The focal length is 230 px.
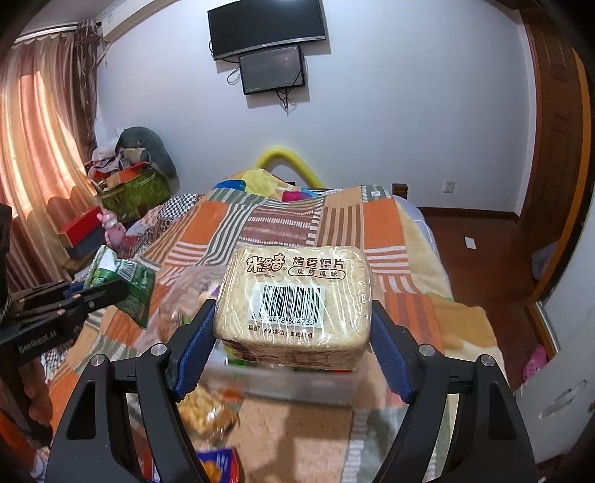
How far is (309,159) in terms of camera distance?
1.484 meters

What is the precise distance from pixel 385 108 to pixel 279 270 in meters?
1.529

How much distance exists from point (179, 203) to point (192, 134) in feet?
2.495

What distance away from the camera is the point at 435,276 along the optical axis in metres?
0.408

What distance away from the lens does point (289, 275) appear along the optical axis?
4.28 inches

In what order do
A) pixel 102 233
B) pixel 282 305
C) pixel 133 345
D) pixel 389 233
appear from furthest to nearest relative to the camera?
pixel 102 233 > pixel 389 233 > pixel 133 345 > pixel 282 305

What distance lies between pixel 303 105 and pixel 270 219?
1050mm

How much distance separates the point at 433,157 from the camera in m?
1.301

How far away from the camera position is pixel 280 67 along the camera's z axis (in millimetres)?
1072

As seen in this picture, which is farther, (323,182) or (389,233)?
(323,182)

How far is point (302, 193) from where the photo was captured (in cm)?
83.4

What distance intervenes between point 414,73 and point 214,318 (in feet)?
5.466

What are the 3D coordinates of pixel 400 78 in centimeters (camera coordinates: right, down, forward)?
(69.7, -106.9, 103.5)

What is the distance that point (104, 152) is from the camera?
4.231 feet

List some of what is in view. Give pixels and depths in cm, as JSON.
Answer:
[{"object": "wrapped cracker block", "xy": [294, 297], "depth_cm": 10.3}]

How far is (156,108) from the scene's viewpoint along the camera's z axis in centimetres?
133.4

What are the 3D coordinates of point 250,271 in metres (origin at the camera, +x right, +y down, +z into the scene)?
(-0.020, 0.012, 0.112)

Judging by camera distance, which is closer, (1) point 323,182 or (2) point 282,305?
(2) point 282,305
